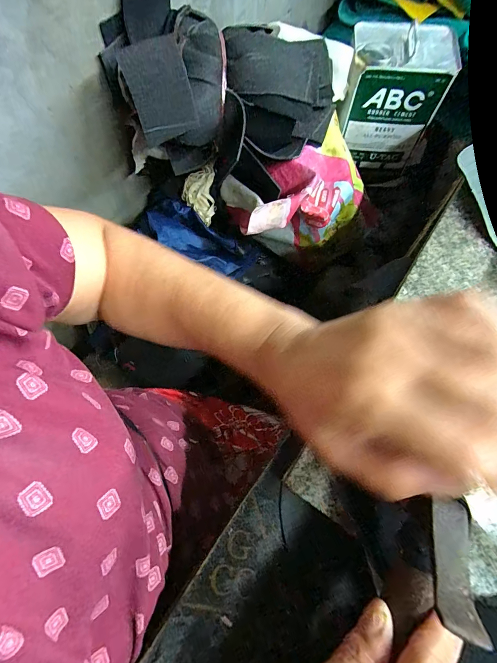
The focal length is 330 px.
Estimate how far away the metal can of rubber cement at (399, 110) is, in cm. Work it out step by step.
Edge pixels: (391, 22), (391, 176)
True size: about 27.5 cm
Apparent size = 176 - 22 = 154 px
Depth = focal length * true size / apparent size = 330 * 27.5 / 154 = 58.9 cm
